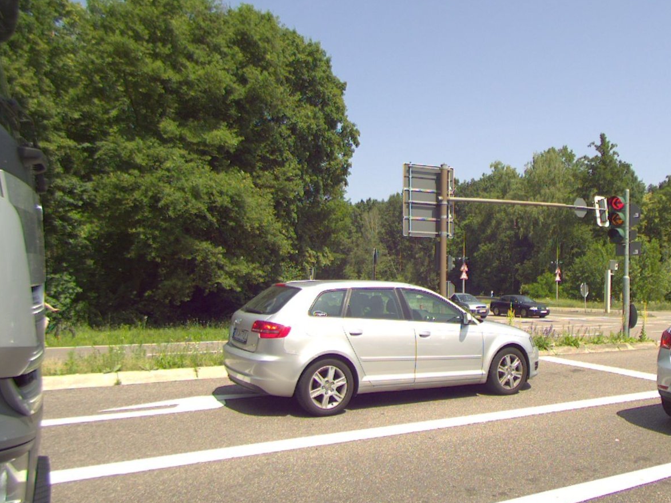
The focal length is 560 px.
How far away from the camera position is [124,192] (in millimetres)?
20387

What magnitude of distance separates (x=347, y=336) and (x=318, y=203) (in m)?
32.7

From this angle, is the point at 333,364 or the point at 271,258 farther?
the point at 271,258

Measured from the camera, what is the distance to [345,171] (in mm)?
33459

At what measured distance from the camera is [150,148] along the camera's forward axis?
2160 cm

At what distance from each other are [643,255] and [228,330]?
60.1 m

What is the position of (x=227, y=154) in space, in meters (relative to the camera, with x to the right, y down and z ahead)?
(-4.91, -4.29, 27.05)

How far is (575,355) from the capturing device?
1008 cm

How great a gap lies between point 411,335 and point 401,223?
16889 mm

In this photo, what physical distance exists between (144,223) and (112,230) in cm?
480

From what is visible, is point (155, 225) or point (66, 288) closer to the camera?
point (155, 225)

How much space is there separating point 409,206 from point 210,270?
8383 millimetres

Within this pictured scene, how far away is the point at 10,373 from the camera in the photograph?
7.51m

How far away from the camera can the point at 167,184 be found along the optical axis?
2046cm

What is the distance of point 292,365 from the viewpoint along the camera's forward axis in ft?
19.1

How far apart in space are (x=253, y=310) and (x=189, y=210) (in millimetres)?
17488

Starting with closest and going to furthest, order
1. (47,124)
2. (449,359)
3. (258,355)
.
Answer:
(258,355)
(449,359)
(47,124)

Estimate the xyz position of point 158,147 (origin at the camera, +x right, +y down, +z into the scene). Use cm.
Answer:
(-639, -362, 2157)

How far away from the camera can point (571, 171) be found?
7282 cm

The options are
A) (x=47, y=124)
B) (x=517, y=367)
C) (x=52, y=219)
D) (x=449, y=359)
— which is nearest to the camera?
(x=449, y=359)

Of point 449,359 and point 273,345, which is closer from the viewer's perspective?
point 273,345

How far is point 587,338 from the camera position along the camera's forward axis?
12.0 meters

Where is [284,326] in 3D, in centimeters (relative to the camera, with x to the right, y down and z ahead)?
(-53, 76, 599)
